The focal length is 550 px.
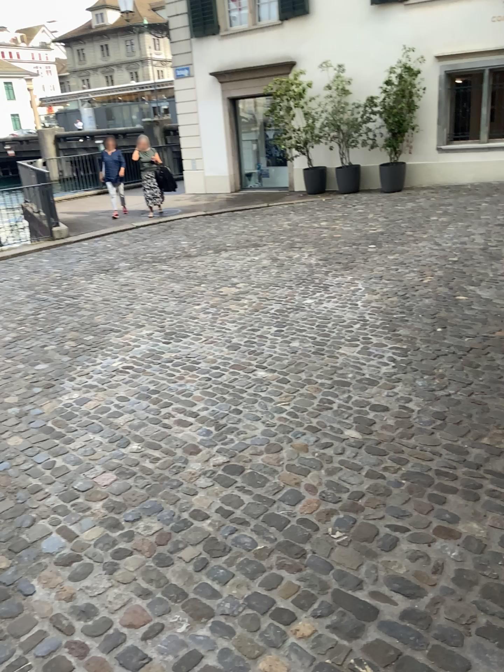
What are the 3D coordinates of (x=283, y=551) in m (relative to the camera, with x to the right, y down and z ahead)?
(0.12, 0.85, 2.11)

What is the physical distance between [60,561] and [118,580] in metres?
0.29

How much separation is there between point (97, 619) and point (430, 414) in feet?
6.24

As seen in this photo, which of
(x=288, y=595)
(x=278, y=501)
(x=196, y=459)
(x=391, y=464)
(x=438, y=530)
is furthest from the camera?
(x=196, y=459)

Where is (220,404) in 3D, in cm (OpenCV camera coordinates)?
(-18, 46, 336)

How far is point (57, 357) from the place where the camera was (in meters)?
4.47

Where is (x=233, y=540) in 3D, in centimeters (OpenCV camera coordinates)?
(-7, 84, 219)

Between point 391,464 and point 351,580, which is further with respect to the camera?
point 391,464

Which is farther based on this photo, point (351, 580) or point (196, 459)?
point (196, 459)

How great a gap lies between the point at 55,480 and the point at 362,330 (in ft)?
8.25

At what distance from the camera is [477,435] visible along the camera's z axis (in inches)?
107

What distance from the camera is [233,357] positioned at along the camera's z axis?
405cm

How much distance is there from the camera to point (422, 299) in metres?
4.89

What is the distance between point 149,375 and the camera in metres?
3.90

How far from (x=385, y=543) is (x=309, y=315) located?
2.85m

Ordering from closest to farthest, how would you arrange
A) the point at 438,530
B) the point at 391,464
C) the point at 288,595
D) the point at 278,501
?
the point at 288,595
the point at 438,530
the point at 278,501
the point at 391,464

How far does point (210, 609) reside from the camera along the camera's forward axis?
1.88 meters

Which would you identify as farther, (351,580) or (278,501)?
(278,501)

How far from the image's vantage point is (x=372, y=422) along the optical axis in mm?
2943

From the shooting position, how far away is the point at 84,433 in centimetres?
319

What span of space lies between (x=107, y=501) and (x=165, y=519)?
332 mm

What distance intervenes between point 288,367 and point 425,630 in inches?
85.8

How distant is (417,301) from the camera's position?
191 inches
